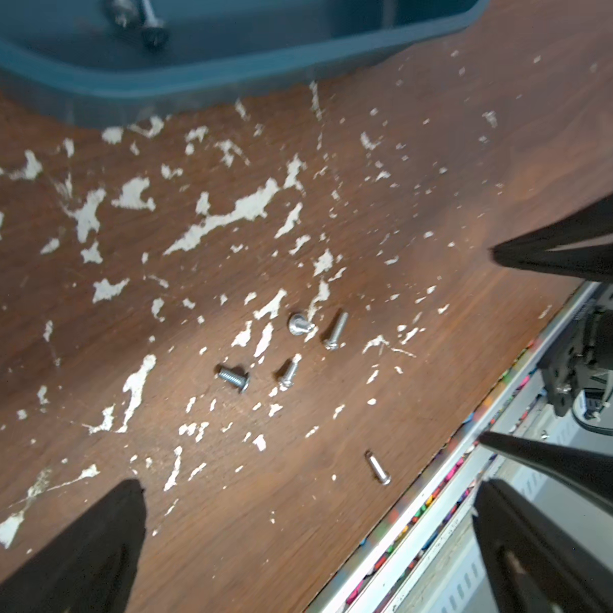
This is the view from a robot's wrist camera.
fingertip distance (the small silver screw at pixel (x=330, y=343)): 12 centimeters
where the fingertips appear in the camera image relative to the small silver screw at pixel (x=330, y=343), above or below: below
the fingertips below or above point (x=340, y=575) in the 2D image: above
